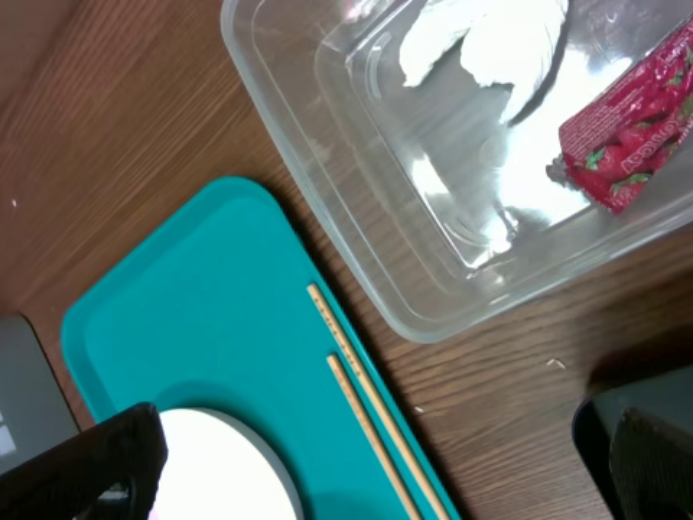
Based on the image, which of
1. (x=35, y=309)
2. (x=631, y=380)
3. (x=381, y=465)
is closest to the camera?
(x=631, y=380)

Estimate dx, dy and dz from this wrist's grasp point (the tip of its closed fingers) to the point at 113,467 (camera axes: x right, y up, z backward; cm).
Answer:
(-4.7, 0.0, 1.3)

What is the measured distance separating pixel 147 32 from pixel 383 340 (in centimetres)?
30.3

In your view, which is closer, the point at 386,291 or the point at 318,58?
the point at 386,291

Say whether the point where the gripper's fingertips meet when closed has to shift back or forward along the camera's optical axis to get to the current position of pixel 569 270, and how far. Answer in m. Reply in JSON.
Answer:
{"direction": "forward", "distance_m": 0.077}

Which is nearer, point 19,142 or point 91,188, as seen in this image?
point 91,188

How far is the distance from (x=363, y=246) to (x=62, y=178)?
338 millimetres

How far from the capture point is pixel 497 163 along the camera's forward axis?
26.9cm

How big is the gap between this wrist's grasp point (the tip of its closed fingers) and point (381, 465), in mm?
273

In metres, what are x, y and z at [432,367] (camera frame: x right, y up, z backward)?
(0.059, -0.073, -0.313)

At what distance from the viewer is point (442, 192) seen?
28.8 cm

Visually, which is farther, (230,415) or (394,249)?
(230,415)

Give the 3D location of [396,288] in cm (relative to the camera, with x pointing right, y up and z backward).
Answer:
(3.0, -1.7, -27.6)

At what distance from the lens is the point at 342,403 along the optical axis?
34.8cm

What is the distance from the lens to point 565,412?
0.276m

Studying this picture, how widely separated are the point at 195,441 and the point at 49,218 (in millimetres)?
261

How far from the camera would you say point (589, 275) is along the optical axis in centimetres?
25.7

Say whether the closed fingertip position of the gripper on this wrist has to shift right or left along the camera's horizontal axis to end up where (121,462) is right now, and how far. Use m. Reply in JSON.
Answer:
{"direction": "left", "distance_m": 0.047}

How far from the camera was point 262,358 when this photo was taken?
1.241ft

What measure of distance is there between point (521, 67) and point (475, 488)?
0.267 meters

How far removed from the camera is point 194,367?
415mm

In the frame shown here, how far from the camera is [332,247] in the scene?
1.092 ft

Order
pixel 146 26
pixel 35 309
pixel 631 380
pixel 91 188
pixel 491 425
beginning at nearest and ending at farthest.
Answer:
pixel 631 380 → pixel 491 425 → pixel 146 26 → pixel 91 188 → pixel 35 309

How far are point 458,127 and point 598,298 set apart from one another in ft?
0.422

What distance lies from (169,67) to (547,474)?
0.401 meters

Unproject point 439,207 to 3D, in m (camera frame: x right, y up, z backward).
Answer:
(0.059, 0.033, -0.290)

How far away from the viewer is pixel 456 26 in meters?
0.253
